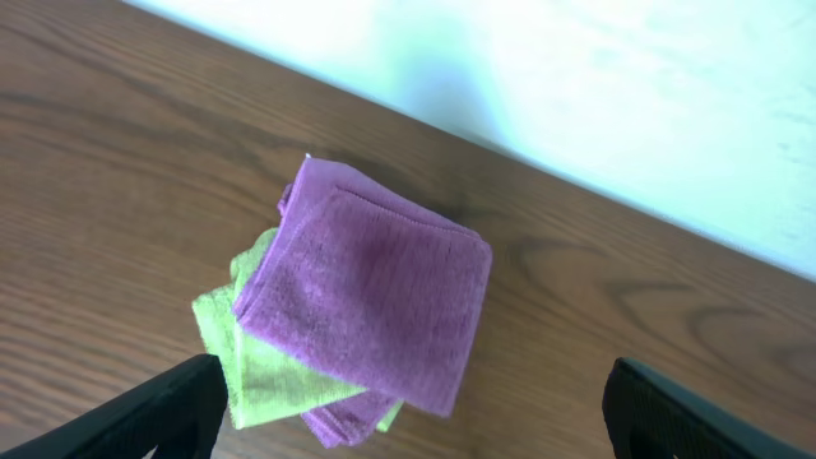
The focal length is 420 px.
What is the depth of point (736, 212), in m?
0.45
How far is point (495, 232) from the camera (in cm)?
40.9
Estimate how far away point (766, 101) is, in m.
0.34
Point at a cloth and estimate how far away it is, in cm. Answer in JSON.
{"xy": [375, 319], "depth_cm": 25.9}
